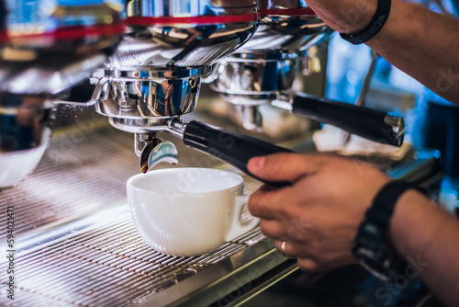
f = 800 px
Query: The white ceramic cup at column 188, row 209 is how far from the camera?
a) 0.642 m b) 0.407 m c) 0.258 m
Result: a
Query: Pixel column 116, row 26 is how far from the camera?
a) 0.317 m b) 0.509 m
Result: b
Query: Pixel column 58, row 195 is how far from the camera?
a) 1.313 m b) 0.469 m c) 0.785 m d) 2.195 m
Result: c
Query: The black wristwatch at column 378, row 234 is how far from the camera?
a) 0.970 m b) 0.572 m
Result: b
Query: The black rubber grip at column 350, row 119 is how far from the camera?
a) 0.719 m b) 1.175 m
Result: a
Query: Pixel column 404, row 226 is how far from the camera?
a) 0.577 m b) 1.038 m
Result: a
